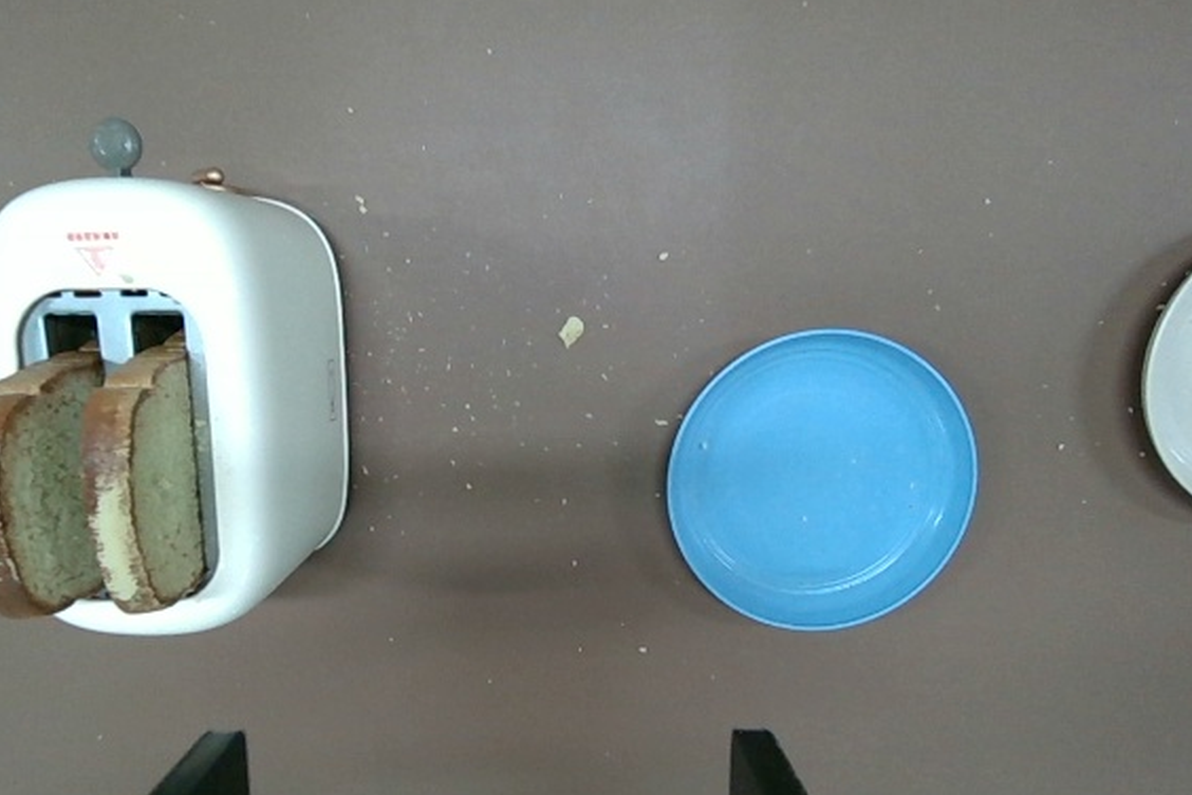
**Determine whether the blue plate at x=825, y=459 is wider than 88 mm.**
yes

